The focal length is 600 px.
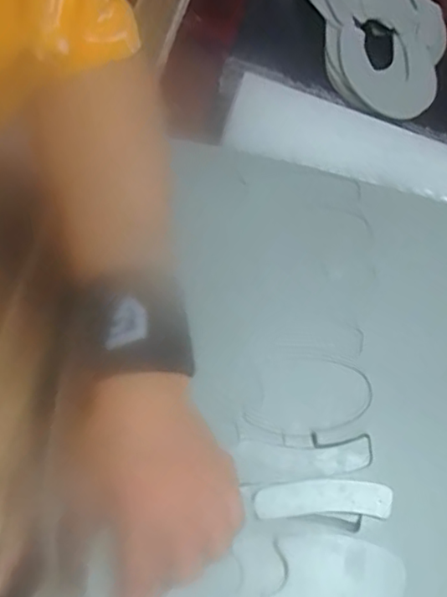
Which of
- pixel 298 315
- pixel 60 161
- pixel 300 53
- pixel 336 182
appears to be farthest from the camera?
pixel 300 53

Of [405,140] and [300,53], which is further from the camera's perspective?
[300,53]

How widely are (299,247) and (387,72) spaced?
0.842 feet

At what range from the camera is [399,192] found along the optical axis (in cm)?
48.4

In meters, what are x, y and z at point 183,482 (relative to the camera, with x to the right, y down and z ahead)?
(-0.018, 0.087, 0.272)

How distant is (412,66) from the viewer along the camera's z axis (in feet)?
1.961

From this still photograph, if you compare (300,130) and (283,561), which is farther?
(300,130)

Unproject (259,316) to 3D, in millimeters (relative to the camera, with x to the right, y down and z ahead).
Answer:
(25, 14, 401)

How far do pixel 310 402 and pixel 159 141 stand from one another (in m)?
0.176

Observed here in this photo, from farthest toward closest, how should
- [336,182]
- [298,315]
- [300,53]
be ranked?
[300,53] → [336,182] → [298,315]

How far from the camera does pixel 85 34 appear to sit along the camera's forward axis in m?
0.322

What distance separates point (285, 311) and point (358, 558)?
0.546 feet

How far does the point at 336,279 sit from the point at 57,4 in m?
0.233

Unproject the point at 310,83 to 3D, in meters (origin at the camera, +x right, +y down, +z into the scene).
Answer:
(0.078, -0.182, 0.556)

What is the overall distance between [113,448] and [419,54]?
501 mm

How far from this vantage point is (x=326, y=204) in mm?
460

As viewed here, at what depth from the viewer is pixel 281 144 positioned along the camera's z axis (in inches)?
19.01

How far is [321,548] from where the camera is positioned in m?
0.327

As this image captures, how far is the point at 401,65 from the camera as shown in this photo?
23.57 inches

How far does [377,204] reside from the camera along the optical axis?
473 mm

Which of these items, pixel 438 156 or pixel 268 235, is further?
pixel 438 156

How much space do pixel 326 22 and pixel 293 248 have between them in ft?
0.914

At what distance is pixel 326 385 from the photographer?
383 millimetres
